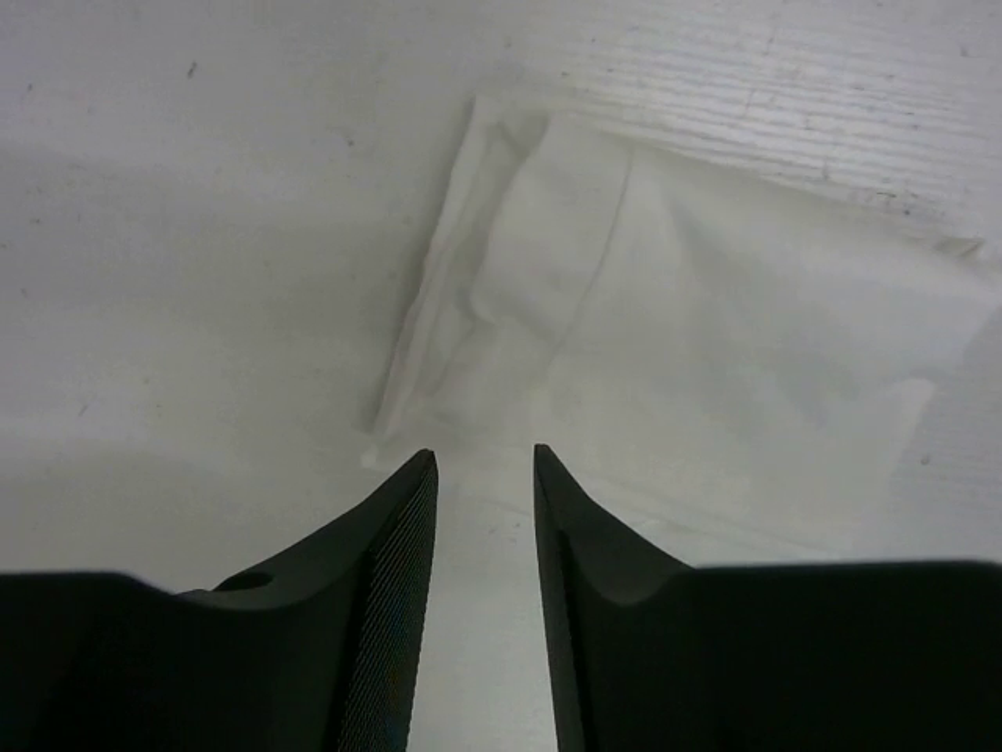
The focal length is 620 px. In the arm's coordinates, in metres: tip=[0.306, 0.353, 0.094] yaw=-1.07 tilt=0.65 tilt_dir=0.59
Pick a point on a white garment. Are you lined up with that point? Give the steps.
White garment: at (728, 343)
Going straight down, the gripper lands at: (504, 391)
Offset right in the image ≈ 0.076 m
Offset up in the image ≈ 0.016 m
Image right, in the arm's axes = (cos(yaw), sin(yaw)) = (cos(-1.07), sin(-1.07)) = (0.480, -0.877)
Image up, in the arm's axes = (-sin(yaw), cos(yaw)) = (0.877, 0.480)
Move = offset right * image right + offset up * image up = 0.076 * (0.480, -0.877) + 0.016 * (0.877, 0.480) = (0.051, -0.059) m
Target = tip + move = (0.306, 0.353) + (0.051, -0.059) = (0.357, 0.294) m
Length of the move = sqrt(0.051^2 + (-0.059)^2) = 0.078 m
Lined up (within 0.02 m)? 0.078 >= 0.02, so no
